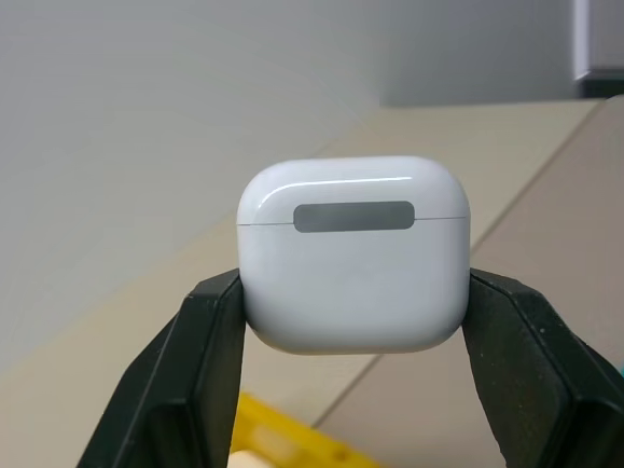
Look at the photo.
Q: narrower than 2.6 cm, the white case?
A: No.
Q: How far off is the white case from whoever took this picture?
A: About 8.7 cm.
